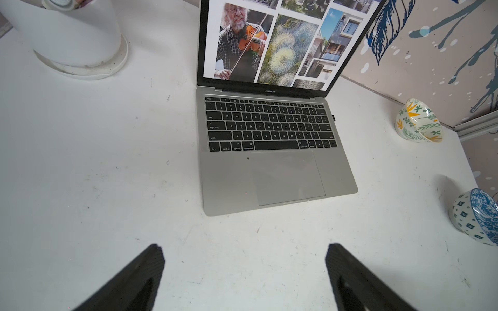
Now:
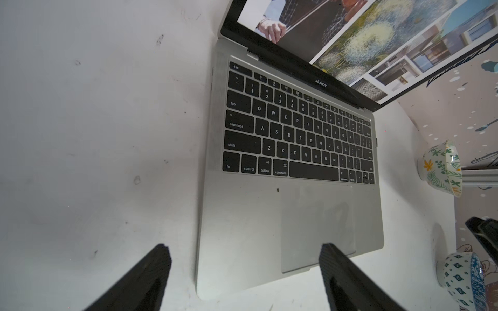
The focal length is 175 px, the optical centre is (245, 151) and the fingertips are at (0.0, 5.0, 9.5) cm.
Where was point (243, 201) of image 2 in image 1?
[225, 166]
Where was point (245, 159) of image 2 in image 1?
[223, 144]
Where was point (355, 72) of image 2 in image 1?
[288, 77]
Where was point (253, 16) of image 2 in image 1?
[210, 72]
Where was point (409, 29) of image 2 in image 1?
[302, 45]
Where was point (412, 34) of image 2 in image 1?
[306, 47]
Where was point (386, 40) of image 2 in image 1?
[293, 55]
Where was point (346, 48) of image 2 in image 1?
[271, 67]
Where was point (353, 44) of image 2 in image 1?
[273, 64]
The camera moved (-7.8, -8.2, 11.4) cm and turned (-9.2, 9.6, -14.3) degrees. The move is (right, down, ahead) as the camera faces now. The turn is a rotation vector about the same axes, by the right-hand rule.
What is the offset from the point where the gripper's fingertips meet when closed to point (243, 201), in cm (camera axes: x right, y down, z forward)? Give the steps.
In image 1: (225, 166)
Lens distortion: small
With the camera's turn undone = (225, 166) rotated by (9.2, -9.6, 14.3) degrees = (195, 129)
Shift in y = 129 - 201 = -72 px
Pixels from centre = 129 - 151 = -22 px
Depth = (focal length * move down - pixels from centre * move ahead) / shift = (175 * (-8.2) - (-22) * 11.4) / (-72) = (-1435 - (-250.8)) / (-72) = -1184.2 / (-72) = 16.4 cm
Right of the camera ~ -0.3 cm
Down from the camera ~ 4.3 cm
From the fingertips = (right, down, depth) - fingertips = (-0.3, 4.3, 16.4) - (0.0, 5.0, 9.5) = (-0.3, -0.7, 6.9) cm
Would the fingertips close on that exact spot? no
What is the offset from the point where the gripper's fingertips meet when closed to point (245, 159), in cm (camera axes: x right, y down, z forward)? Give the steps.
In image 1: (223, 144)
Lens distortion: small
With the camera's turn undone = (223, 144) rotated by (9.2, -9.6, 14.3) degrees = (198, 106)
Shift in y = 106 - 159 = -53 px
Pixels from centre = 106 - 151 = -45 px
Depth = (focal length * move down - pixels from centre * move ahead) / shift = (175 * (-8.2) - (-45) * 11.4) / (-53) = (-1435 - (-513)) / (-53) = -922 / (-53) = 17.4 cm
Right of the camera = (x - centre x) * depth / focal length = (245 - 245) * 17.4 / 175 = 0.0 cm
Down from the camera = (y - centre y) * depth / focal length = (159 - 151) * 17.4 / 175 = 0.8 cm
From the fingertips = (right, down, depth) - fingertips = (0.0, 0.8, 17.4) - (0.0, 5.0, 9.5) = (0.0, -4.2, 7.9) cm
Would the fingertips close on that exact spot? no
